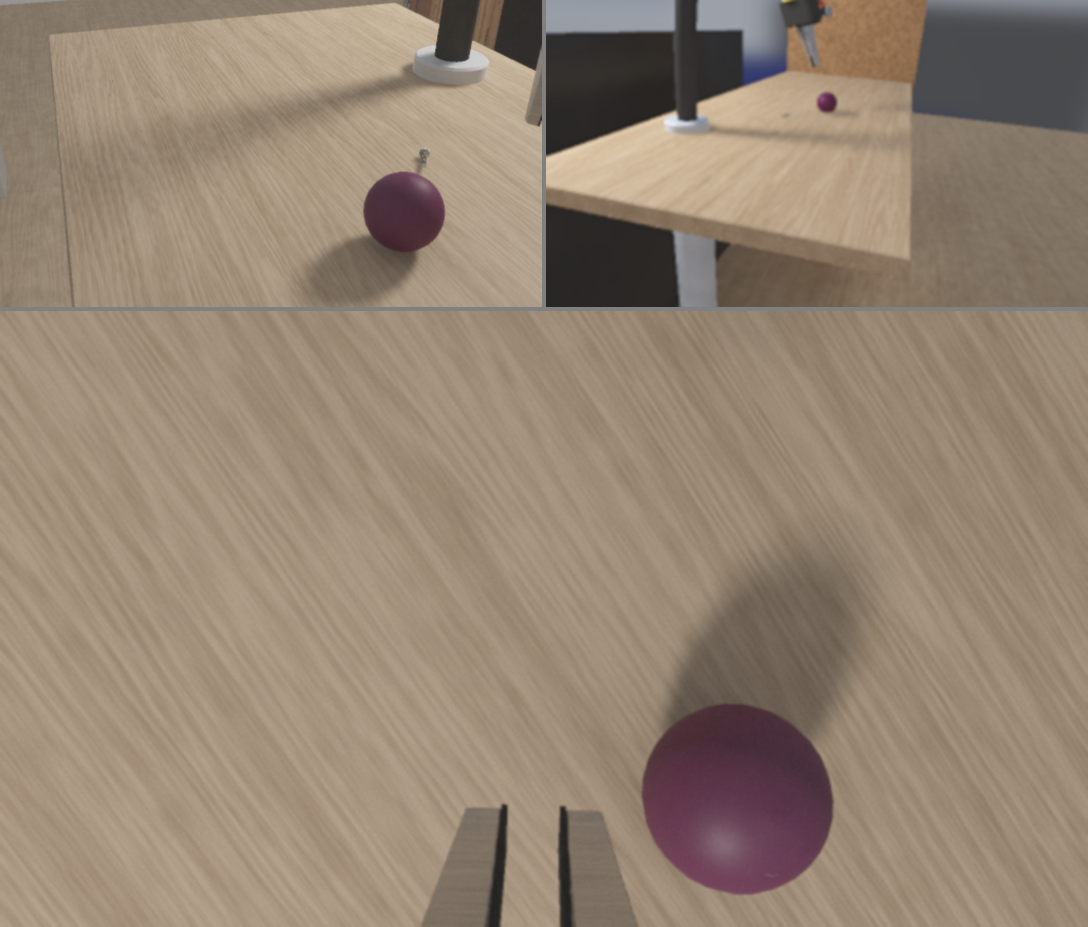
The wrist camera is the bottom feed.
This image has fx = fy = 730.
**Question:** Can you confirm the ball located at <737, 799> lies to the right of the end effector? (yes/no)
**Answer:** yes

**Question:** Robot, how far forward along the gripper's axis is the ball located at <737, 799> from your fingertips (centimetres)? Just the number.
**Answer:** 6.1

